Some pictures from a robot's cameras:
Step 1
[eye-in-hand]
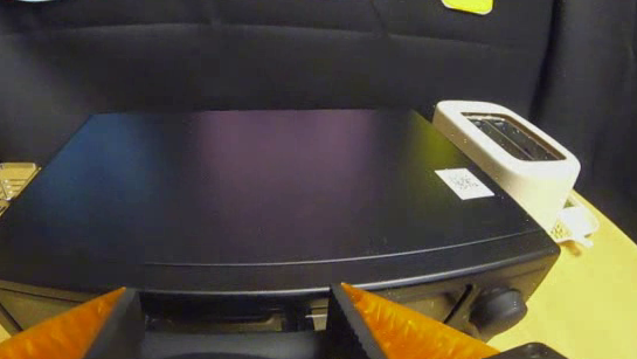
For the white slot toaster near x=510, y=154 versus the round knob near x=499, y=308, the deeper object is the white slot toaster.
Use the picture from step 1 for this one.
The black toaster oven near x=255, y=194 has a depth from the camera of 0.216 metres.
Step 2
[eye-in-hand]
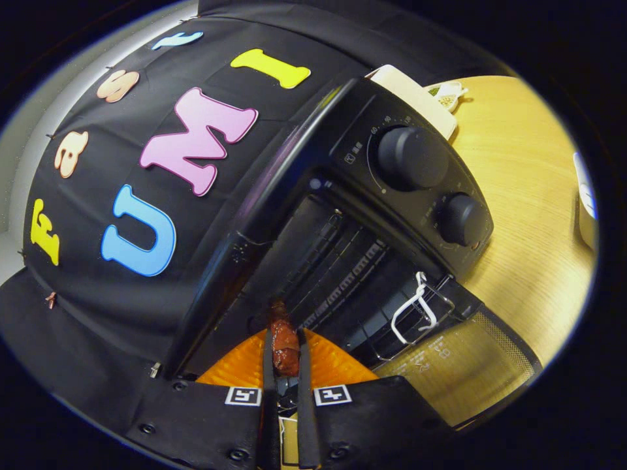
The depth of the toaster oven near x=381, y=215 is 0.114 metres.
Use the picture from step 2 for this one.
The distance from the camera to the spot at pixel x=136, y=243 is 0.555 metres.
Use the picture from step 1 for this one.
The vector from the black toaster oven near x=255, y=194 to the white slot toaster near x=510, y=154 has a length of 0.279 metres.
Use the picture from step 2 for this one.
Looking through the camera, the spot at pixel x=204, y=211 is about 0.604 metres away.
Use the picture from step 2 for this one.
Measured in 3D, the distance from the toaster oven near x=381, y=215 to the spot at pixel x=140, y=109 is 0.873 metres.
